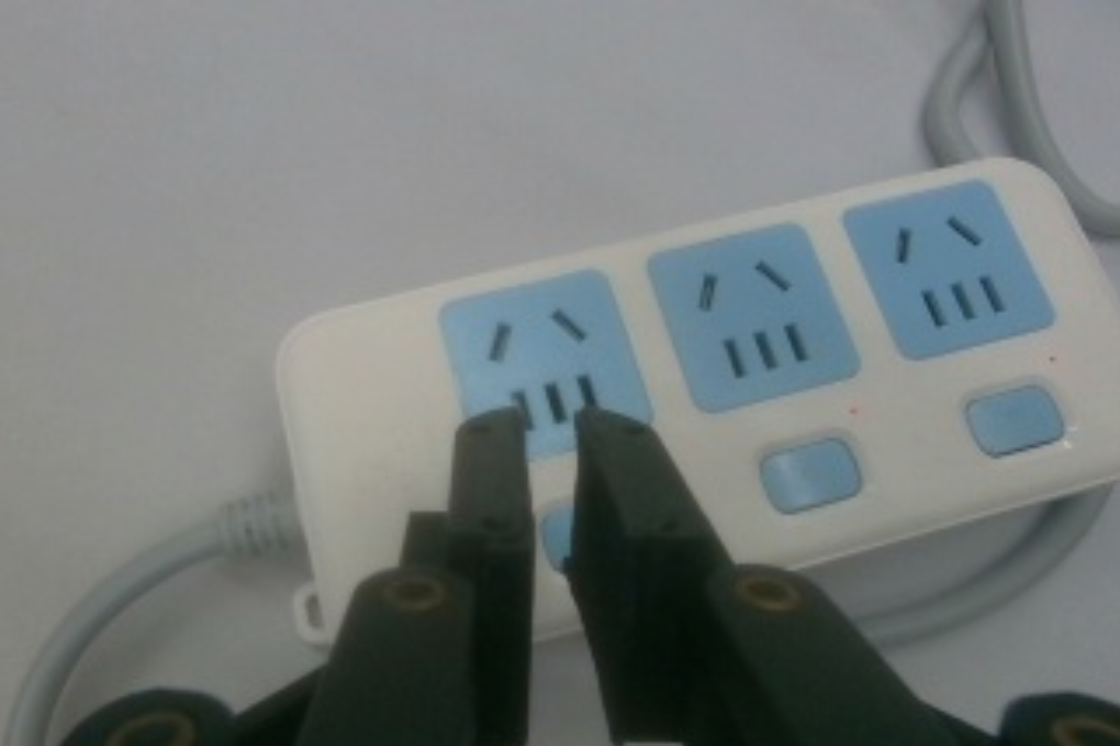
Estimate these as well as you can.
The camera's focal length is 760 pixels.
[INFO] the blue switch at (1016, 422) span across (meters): 0.01
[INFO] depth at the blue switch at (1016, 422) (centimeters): 14
